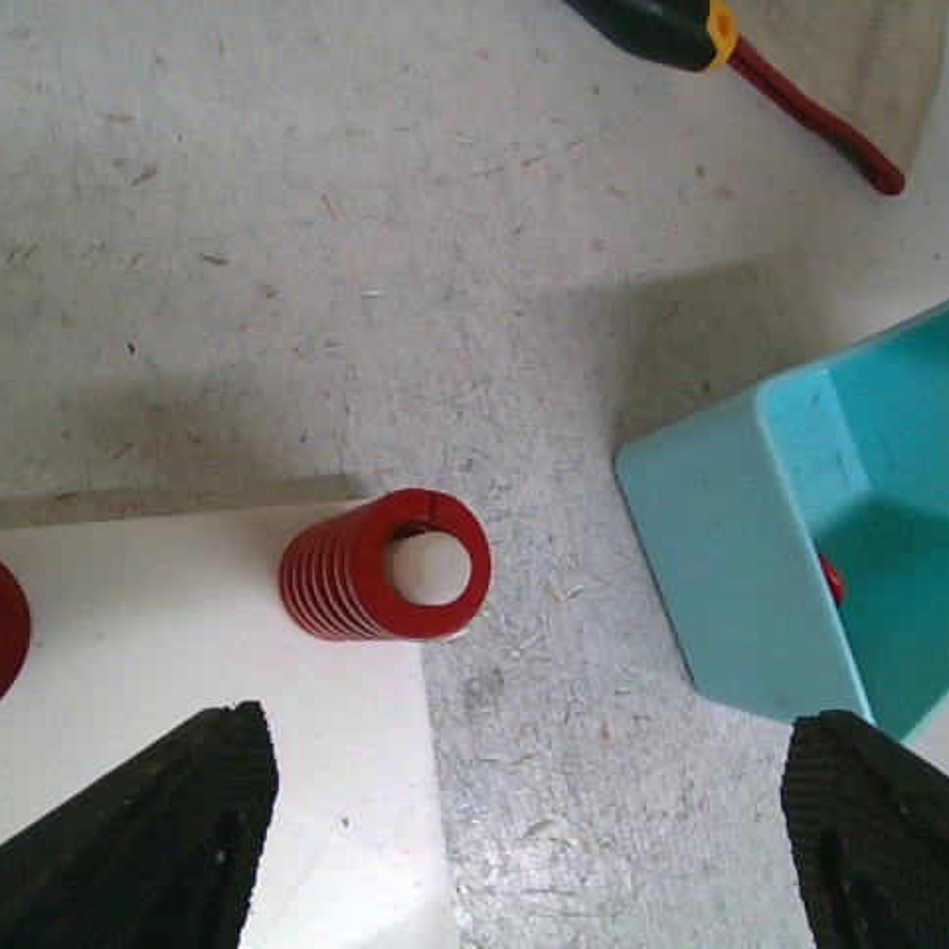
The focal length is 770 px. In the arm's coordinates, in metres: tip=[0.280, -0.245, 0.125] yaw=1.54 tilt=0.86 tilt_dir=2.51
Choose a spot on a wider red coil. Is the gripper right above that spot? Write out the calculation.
Wider red coil: pixel (337, 592)
Going straight down, the gripper lands at: (301, 711)
Error right in the image ≈ -0.006 m (as if seen from straight overhead; perspective puts the point's pixel right of the landing spot)
Error up in the image ≈ 0.025 m
Image right, in the arm's axes = (cos(yaw), sin(yaw)) = (cos(1.54), sin(1.54)) = (0.031, 1.000)
Image up, in the arm's axes = (-sin(yaw), cos(yaw)) = (-1.000, 0.031)
Move = error right × image right + error up × image up = -0.006 × (0.031, 1.000) + 0.025 × (-1.000, 0.031) = (-0.025, -0.005) m
Goal = tip + move = (0.280, -0.245) + (-0.025, -0.005) = (0.255, -0.250) m
Length of the move = √((-0.025)² + (-0.005)²) = 0.025 m
Lined up (within 0.02 m)? 0.025 ≥ 0.02, so no
